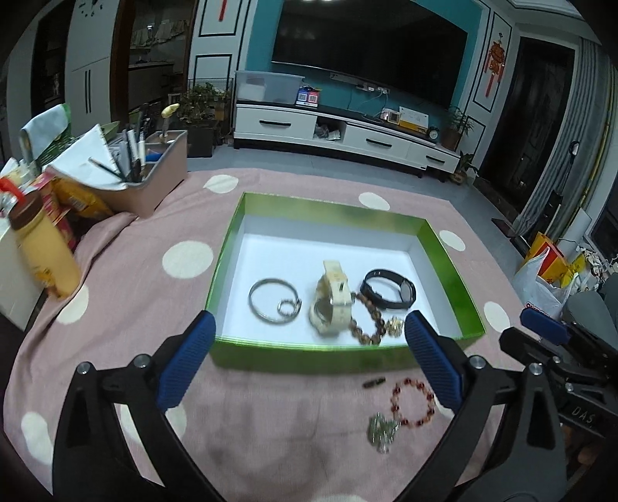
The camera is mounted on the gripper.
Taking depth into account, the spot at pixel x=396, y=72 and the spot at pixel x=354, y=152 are 0.85 meters apart.
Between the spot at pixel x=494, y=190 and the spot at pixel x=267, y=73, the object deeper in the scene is the spot at pixel x=494, y=190.
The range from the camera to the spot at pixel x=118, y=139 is 0.32 meters.
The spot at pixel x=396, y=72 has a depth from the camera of 1.53 meters.
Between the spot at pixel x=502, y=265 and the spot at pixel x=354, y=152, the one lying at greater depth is the spot at pixel x=354, y=152.
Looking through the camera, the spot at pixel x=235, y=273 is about 0.29 meters away.
